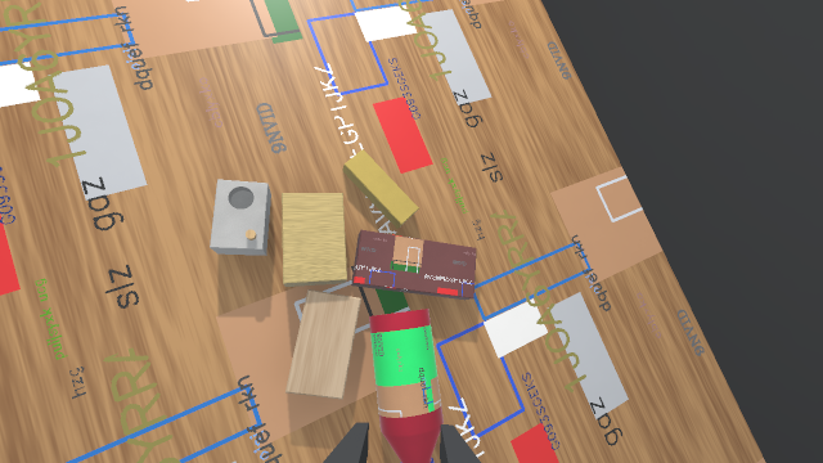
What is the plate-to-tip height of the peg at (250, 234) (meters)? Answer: 0.007
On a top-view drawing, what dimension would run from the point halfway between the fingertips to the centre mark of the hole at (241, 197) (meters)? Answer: 0.180
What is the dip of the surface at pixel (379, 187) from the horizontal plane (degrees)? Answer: 0
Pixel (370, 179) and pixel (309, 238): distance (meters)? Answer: 0.091
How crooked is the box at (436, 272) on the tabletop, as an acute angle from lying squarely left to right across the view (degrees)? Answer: 6
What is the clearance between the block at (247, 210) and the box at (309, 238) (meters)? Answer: 0.013
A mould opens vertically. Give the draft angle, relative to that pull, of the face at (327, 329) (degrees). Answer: 90
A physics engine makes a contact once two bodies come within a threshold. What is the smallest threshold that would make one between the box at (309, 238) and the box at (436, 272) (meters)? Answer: 0.007
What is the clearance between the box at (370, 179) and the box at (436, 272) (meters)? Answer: 0.013
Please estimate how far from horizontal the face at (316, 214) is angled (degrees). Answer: 0
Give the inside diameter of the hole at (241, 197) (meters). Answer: 0.021
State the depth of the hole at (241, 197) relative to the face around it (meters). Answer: 0.011
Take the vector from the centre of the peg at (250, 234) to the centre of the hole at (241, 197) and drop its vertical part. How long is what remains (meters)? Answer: 0.036
